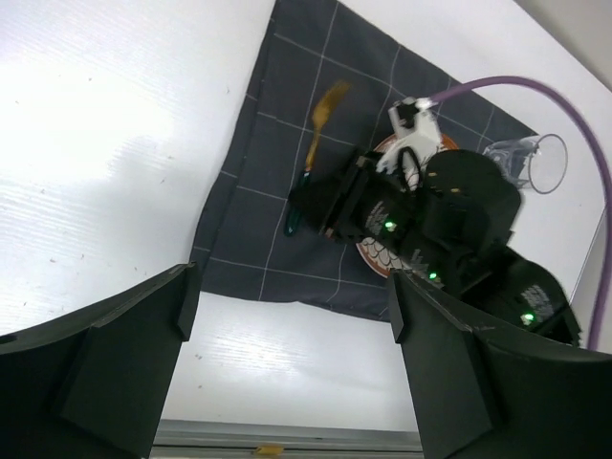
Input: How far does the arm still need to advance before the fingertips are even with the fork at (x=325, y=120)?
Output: 32 cm.
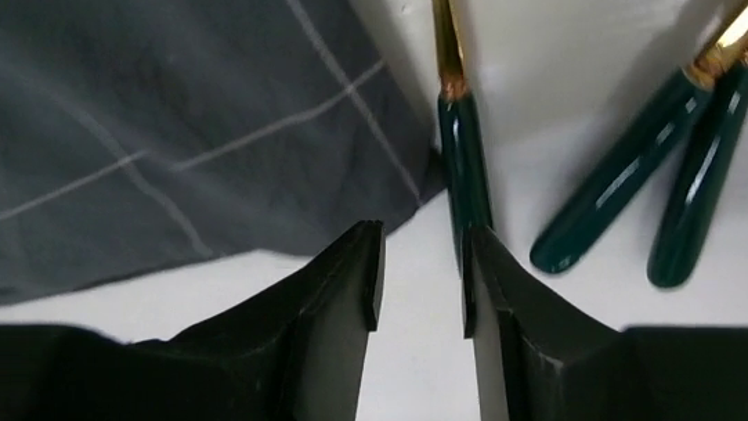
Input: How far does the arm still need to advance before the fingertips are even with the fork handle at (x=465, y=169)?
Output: 2 cm.
